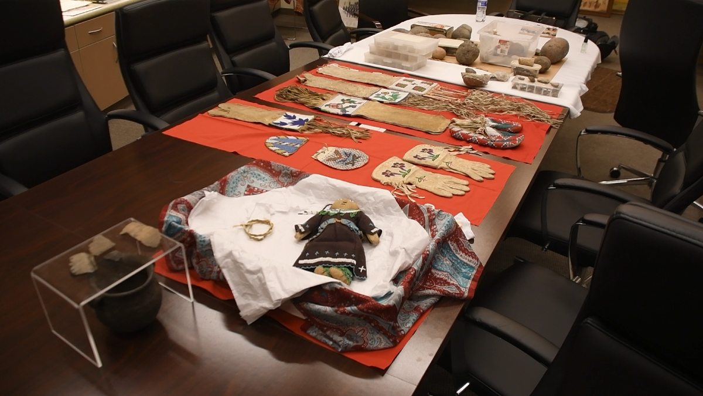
[INFO] straight-line distance the red and blue patterned cloth located at [337, 301] to the beaded gauntlet glove located at [417, 179]: 0.67 m
[INFO] the white linen cloth located at [452, 71] camera range: 2.97 m
[INFO] the beaded gauntlet glove located at [417, 179] tip-to-tip length: 0.31 m
[INFO] the acrylic display stand located at [89, 287] z-depth: 1.33 m
